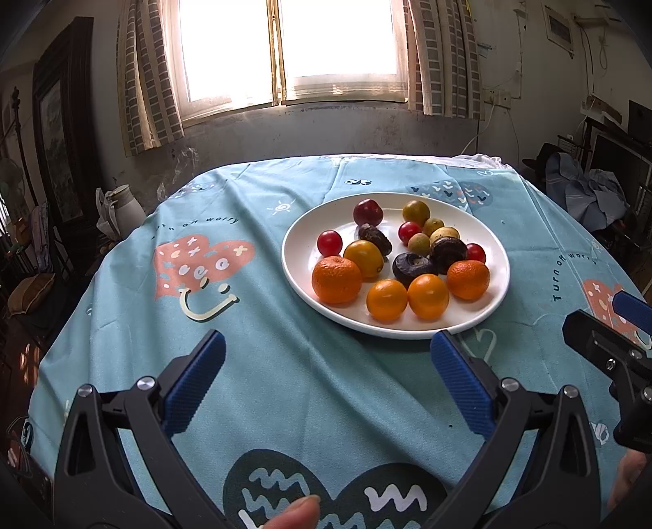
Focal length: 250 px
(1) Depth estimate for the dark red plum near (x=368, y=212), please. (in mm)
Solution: The dark red plum near (x=368, y=212) lies at roughly 316 millimetres from the camera.
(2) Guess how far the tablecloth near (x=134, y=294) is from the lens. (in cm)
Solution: Looking through the camera, the tablecloth near (x=134, y=294) is about 25.2 centimetres away.
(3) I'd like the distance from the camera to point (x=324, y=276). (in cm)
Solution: From the lens, point (x=324, y=276) is about 21.8 centimetres away.
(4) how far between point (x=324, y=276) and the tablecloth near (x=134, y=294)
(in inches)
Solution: The straight-line distance between point (x=324, y=276) and the tablecloth near (x=134, y=294) is 9.7 inches.
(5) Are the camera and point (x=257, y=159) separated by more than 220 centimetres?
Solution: Nope
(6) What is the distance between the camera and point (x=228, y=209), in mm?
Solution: Seen from the camera, point (x=228, y=209) lies at a depth of 413 millimetres.
